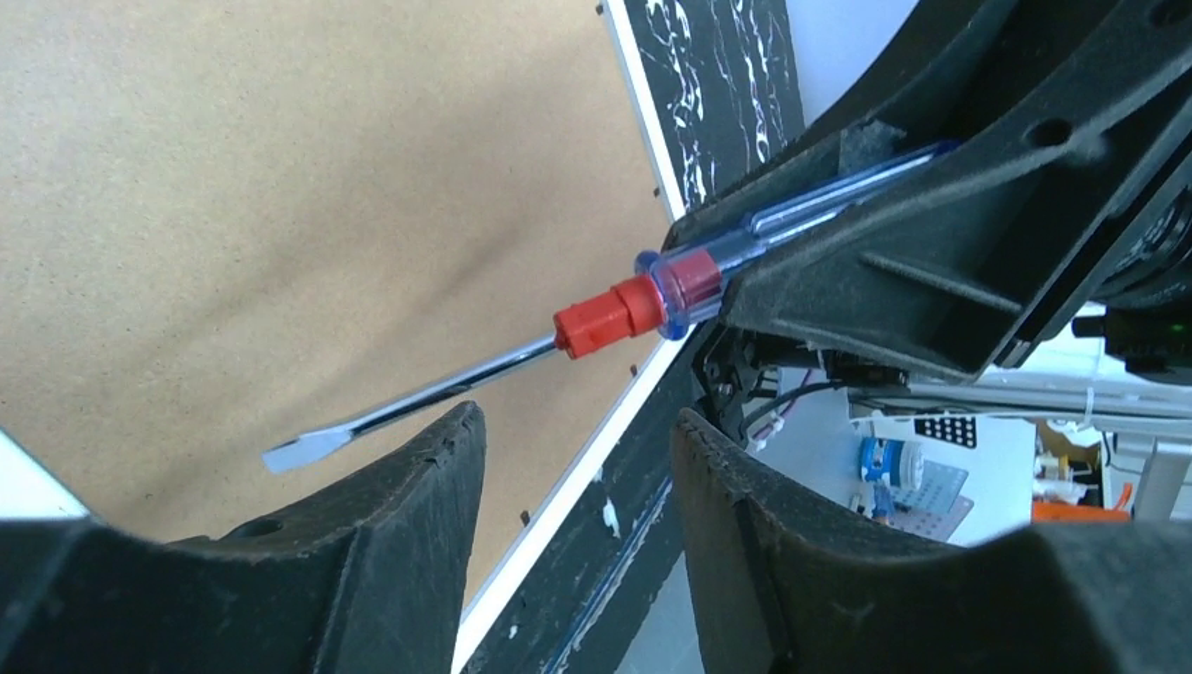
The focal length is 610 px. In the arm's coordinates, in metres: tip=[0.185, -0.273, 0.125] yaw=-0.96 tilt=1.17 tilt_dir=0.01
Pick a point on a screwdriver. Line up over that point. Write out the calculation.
Screwdriver: at (672, 294)
Spot straight below the gripper: (340, 390)
Error right in the image ~ 0.008 m
Error up in the image ~ 0.029 m
Image right, in the arm's axes = (cos(yaw), sin(yaw)) = (cos(-0.96), sin(-0.96)) = (0.574, -0.819)
Image up, in the arm's axes = (-sin(yaw), cos(yaw)) = (0.819, 0.574)
Move = error right * image right + error up * image up = 0.008 * (0.574, -0.819) + 0.029 * (0.819, 0.574) = (0.028, 0.010) m
Goal = tip + move = (0.185, -0.273) + (0.028, 0.010) = (0.213, -0.263) m
Distance to move = sqrt(0.028**2 + 0.010**2) = 0.030 m
Already lined up (within 0.02 m)? 0.030 >= 0.02, so no
